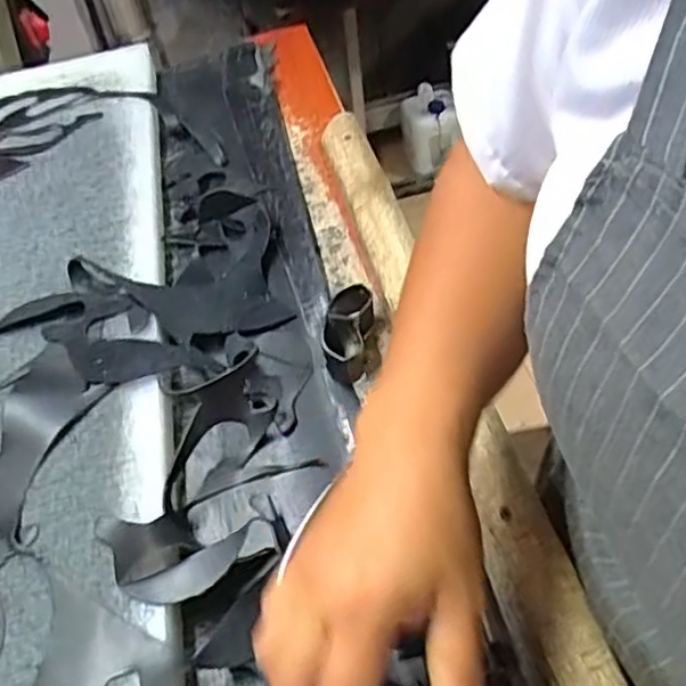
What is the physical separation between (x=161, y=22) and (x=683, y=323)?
229.5 centimetres

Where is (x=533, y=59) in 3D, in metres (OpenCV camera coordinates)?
(0.089, -0.132, 0.336)

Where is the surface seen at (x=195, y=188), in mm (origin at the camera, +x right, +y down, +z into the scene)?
(-157, -165, 771)

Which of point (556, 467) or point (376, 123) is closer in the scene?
point (556, 467)

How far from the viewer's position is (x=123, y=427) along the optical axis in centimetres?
52.9

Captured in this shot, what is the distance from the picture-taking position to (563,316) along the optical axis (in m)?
0.266

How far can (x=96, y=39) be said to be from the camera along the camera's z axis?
7.054 ft

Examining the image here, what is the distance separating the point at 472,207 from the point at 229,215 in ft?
1.189

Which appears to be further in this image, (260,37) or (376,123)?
(376,123)

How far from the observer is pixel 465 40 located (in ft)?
1.311

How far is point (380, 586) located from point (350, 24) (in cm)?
214.6

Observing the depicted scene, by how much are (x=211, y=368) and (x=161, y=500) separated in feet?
0.427

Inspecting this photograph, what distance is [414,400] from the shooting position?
345mm

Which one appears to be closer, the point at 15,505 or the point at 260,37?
the point at 15,505

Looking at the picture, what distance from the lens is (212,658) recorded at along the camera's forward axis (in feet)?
1.367

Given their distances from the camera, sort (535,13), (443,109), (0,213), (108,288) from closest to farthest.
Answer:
(535,13) → (108,288) → (0,213) → (443,109)

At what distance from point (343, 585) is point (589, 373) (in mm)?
133

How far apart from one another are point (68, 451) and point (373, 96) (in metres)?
1.998

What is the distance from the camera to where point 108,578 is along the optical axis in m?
0.449

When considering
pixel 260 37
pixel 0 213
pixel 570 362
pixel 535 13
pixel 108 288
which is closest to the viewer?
pixel 570 362

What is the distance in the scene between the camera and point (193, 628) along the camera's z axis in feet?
1.508

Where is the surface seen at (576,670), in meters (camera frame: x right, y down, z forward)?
(0.117, 0.165, 0.365)

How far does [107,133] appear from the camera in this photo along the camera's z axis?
0.807 m
